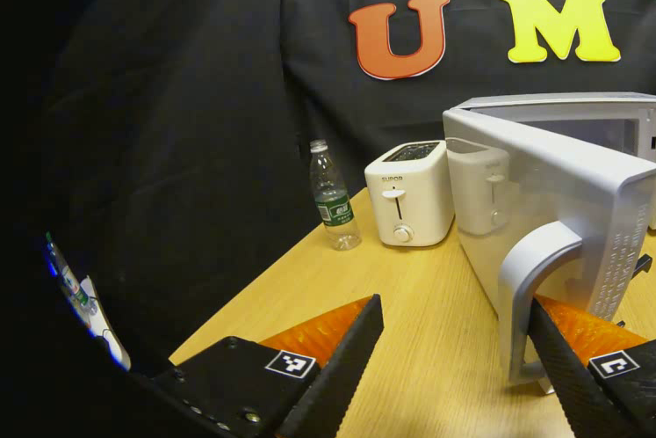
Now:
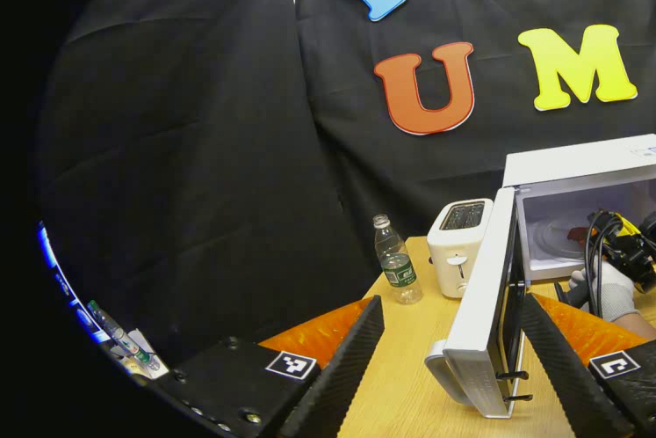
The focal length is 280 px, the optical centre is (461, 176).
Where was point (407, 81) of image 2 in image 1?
[379, 28]
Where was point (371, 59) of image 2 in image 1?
[347, 8]
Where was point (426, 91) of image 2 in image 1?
[397, 38]
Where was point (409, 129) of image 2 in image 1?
[375, 74]
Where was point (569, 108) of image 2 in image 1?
[545, 63]
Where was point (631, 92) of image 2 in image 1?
[614, 55]
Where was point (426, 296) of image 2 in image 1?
[363, 243]
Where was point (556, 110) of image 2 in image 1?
[531, 63]
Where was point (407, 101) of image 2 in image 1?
[377, 47]
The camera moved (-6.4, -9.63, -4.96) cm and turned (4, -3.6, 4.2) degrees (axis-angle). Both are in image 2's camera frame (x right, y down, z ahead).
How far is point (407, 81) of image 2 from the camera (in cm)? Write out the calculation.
Match in image 1: (379, 28)
Lens distortion: too large to triangulate
Depth by eye ~ 76.5 cm
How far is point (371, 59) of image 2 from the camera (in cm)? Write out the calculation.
Match in image 1: (347, 8)
Lens distortion: too large to triangulate
Depth by eye ~ 76.2 cm
